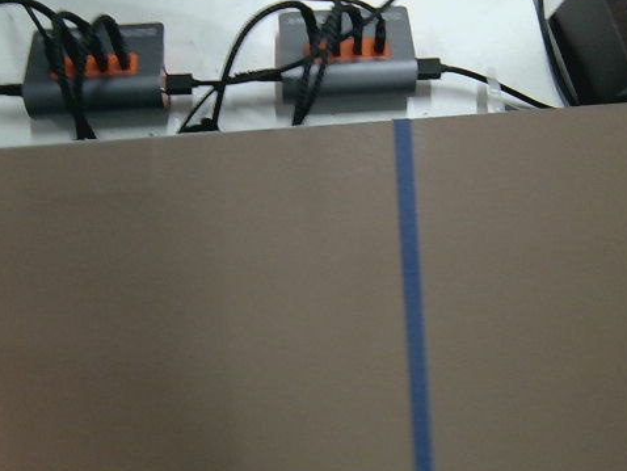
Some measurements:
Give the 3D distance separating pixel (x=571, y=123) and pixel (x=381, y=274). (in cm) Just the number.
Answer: 13.8
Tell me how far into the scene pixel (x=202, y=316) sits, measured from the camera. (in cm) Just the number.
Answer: 32.3
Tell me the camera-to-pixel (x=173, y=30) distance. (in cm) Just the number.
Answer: 45.3
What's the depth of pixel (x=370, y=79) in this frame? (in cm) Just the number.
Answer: 42.0
